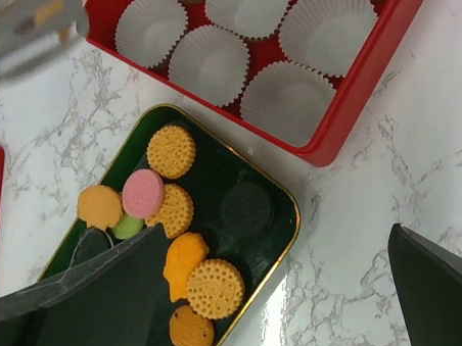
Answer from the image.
> Is the gripper's horizontal pixel coordinate larger or smaller than the pink cookie located at <142, 194>'s, when x is measured from the right edge of the camera image?
smaller
> Scanning the image from right to left, would you reach the pink cookie located at <142, 194> before or after the gripper?
after
